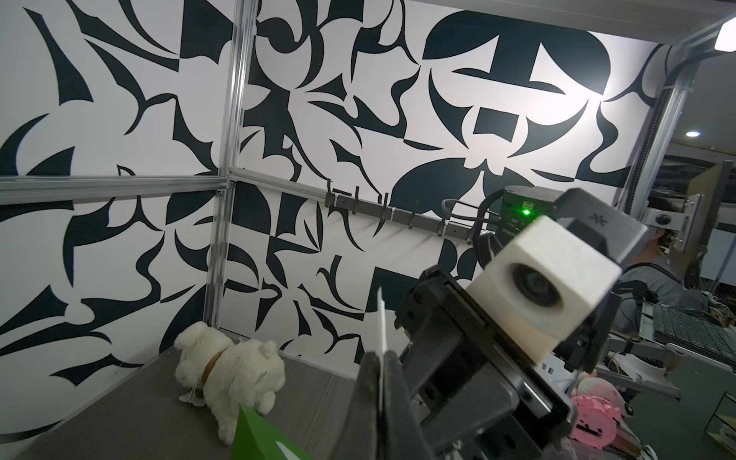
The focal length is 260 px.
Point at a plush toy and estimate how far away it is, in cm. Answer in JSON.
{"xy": [231, 376], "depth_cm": 52.5}
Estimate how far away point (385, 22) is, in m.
0.640
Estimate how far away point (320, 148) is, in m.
0.714
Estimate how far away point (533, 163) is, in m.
0.629
